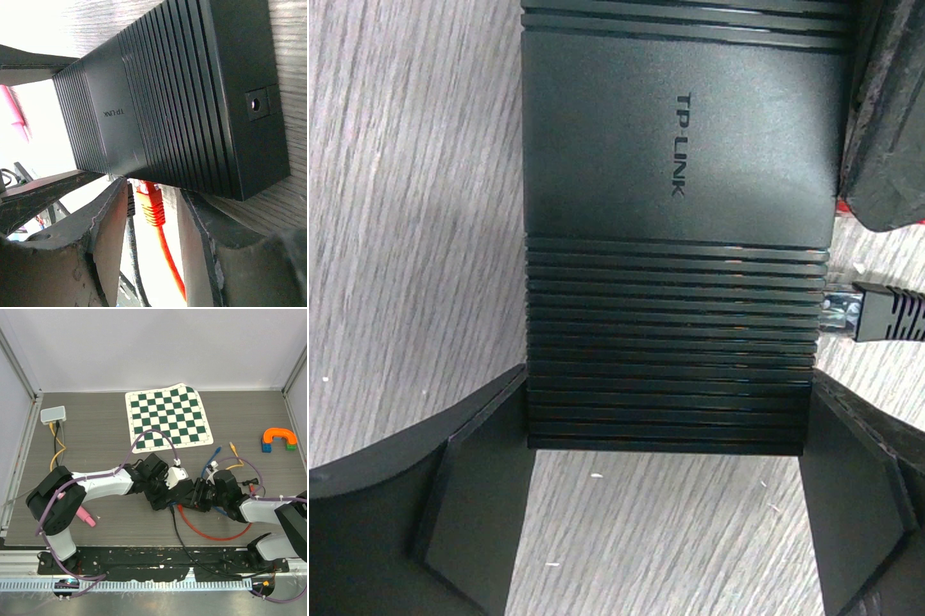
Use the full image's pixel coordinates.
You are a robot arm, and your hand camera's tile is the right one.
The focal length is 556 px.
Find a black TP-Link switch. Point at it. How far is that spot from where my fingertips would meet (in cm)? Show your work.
Where the fingertips would meet: at (662, 378), depth ≈ 14.9 cm
Black TP-Link switch: at (683, 258), depth ≈ 11.7 cm
Ahead = object depth - fingertip depth = 11.7 - 14.9 = -3.2 cm
Right of the fingertips ≈ 0.5 cm
Down from the fingertips ≈ -2.9 cm
Distance = sqrt(ahead^2 + right^2 + down^2) = sqrt((-3.2)^2 + 0.5^2 + (-2.9)^2) = 4.3 cm
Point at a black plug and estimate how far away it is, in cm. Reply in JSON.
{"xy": [890, 312], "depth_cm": 14.2}
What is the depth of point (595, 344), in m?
0.121
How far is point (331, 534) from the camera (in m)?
0.058
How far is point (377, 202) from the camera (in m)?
0.135
